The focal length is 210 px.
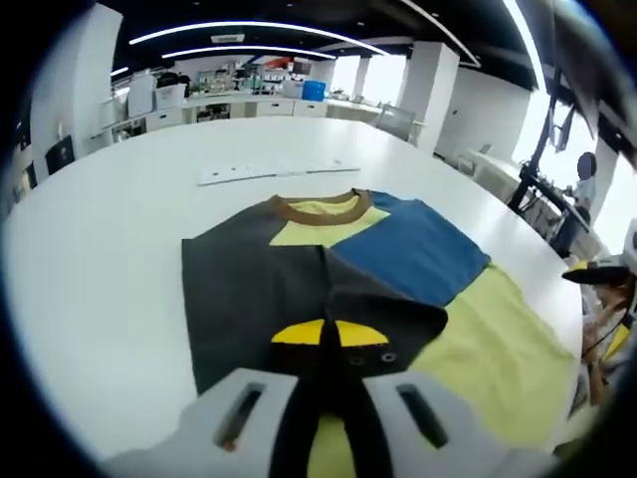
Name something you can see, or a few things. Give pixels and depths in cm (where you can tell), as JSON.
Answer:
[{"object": "thin white strip", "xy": [279, 171], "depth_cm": 33.0}, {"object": "T-shirt", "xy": [249, 289], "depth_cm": 15.0}, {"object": "brown collar", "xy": [319, 207], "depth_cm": 25.5}, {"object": "yellow-green template mat", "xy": [488, 349], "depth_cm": 13.0}, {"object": "table", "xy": [100, 249]}]

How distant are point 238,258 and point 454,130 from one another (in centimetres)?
538.6

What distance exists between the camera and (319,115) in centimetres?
213.7

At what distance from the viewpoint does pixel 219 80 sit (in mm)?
3794

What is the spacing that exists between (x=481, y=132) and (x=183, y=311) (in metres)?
5.25

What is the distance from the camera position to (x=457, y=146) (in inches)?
154.25

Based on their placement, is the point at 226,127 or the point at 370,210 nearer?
the point at 370,210

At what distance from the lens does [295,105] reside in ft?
6.35

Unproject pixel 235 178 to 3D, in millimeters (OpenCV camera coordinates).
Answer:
(-142, -85, 293)

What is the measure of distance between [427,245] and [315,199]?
15.4 centimetres

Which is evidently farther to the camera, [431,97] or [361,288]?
[431,97]

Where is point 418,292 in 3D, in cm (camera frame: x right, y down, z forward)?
(8.3, 5.3, 17.5)

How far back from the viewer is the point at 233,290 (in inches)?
5.78

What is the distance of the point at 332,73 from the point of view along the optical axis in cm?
534.0

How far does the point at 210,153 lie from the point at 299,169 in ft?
0.68

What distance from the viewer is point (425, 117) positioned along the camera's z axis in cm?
331.2

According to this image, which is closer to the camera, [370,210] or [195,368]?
[195,368]

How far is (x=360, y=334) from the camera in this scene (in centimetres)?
9.4
